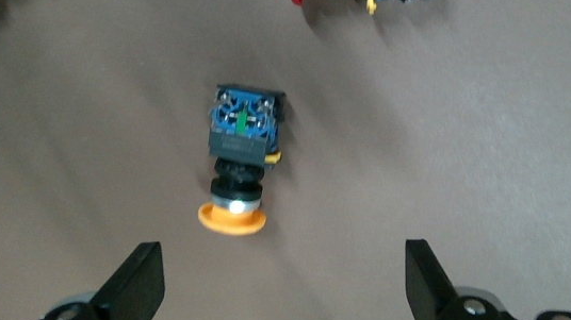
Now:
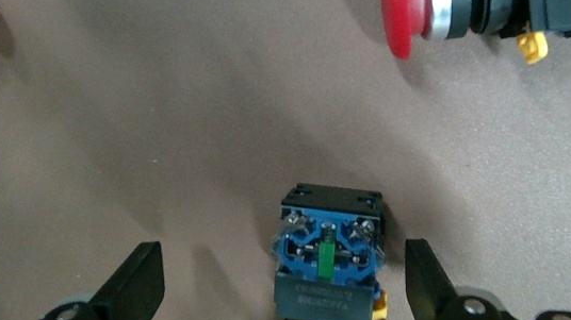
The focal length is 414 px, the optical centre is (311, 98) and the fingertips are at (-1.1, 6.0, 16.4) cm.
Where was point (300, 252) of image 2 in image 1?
[226, 117]
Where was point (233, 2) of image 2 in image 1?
out of view
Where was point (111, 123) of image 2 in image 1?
[113, 36]
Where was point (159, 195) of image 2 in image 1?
[143, 86]
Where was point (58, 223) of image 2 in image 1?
[74, 101]
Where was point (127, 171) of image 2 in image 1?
[123, 69]
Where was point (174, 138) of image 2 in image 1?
[155, 49]
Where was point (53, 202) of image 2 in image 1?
[71, 86]
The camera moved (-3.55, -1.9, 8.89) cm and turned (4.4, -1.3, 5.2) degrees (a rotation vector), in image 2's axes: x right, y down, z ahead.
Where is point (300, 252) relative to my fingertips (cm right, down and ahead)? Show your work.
Match in image 1: (226, 117)
Lens distortion: small
With the camera's turn undone = (226, 117) rotated by (-4.4, 1.3, -5.2) degrees = (239, 156)
Parallax in y = 156 − 252 = -96 px
Pixels from centre = 156 − 98 = 58 px
Depth = (focal length × move down − pixels from centre × move ahead) ÷ parallax = (414 × (-1.9) − 58 × 8.89) ÷ (-96) = (-786.6 − 515.62) ÷ (-96) = -1302.22 ÷ (-96) = 13.6 cm
Right of the camera = (x − centre x) × depth ÷ focal length = (300 − 311) × 13.6 ÷ 414 = -0.4 cm
Down from the camera = (y − centre y) × depth ÷ focal length = (252 − 98) × 13.6 ÷ 414 = 5.1 cm
Offset = (right, down, depth) − fingertips = (-0.4, 5.1, 13.6) − (-1.1, 6.0, 16.4) = (0.7, -0.9, -2.8) cm
Between the fingers? maybe
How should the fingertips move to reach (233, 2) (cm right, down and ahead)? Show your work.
Match in image 1: out of view, so can't triangulate
Depth ≈ 16.3 cm
Right of the camera = (x − centre x) × depth ÷ focal length = (233 − 311) × 16.3 ÷ 414 = -3.1 cm
Down from the camera = (y − centre y) × depth ÷ focal length = (2 − 98) × 16.3 ÷ 414 = -3.8 cm
Offset = (right, down, depth) − fingertips = (-3.1, -3.8, 16.3) − (-1.1, 6.0, 16.4) = (-2.0, -9.8, -0.1) cm
Between the fingers? no
